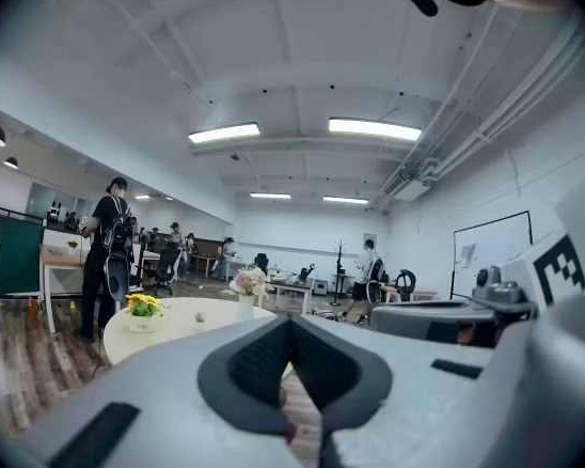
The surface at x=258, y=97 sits two hundred fourteen centimetres from the camera.
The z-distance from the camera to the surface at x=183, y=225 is four hundred seventy-five centimetres.
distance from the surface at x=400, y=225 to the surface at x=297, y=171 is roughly three hundred forty-three centimetres
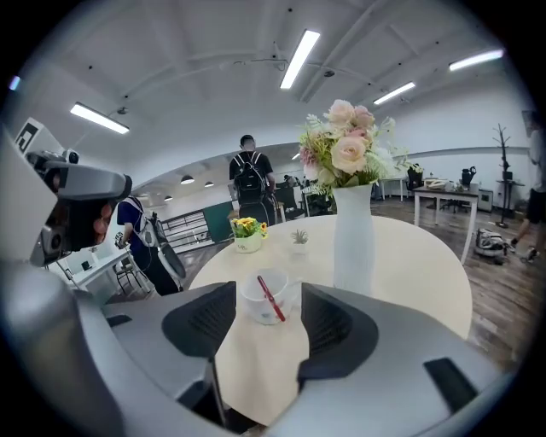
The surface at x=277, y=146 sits two hundred ninety-seven centimetres from the camera.
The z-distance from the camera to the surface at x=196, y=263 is two hundred twenty-nine centimetres.
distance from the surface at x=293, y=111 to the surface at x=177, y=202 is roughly four hundred fifty-five centimetres
